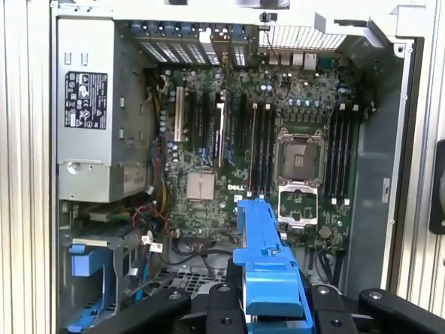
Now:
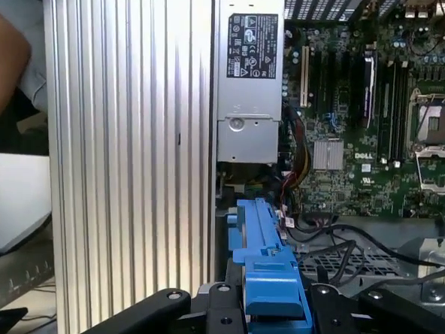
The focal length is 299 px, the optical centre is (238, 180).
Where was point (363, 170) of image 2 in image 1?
[235, 200]
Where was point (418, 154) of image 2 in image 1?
[282, 188]
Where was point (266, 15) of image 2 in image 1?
[97, 74]
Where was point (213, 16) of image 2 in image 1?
[51, 72]
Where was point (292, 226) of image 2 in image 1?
[160, 250]
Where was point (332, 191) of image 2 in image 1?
[207, 218]
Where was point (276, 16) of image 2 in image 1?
[105, 75]
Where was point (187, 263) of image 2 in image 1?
hidden
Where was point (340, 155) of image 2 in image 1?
[212, 186]
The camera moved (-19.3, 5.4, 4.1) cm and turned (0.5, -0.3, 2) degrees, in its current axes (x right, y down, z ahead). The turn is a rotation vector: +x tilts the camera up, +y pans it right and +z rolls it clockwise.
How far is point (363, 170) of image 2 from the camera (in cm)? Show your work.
Match in image 1: (235, 200)
Lens distortion: small
Without the rotation = (235, 200) rotated by (-0.5, 0.3, -2) degrees = (237, 203)
Disparity in x = 237 - 363 = -126 px
Pixels from centre = 237 - 238 = -1 px
Depth = (focal length × move right - pixels from centre × move ahead) / disparity = (299 × (-19.3) - (-1) × 4.1) / (-126) = (-5770.7 - (-4.1)) / (-126) = -5766.6 / (-126) = 45.8 cm
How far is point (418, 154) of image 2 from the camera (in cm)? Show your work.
Match in image 1: (282, 188)
Lens distortion: small
Without the rotation = (282, 188) rotated by (-0.5, 0.3, -2) degrees = (284, 189)
Disparity in x = 284 - 418 = -134 px
Pixels from centre = 284 - 238 = 46 px
Depth = (focal length × move right - pixels from centre × move ahead) / disparity = (299 × (-19.3) - 46 × 4.1) / (-134) = (-5770.7 - 188.6) / (-134) = -5959.3 / (-134) = 44.5 cm
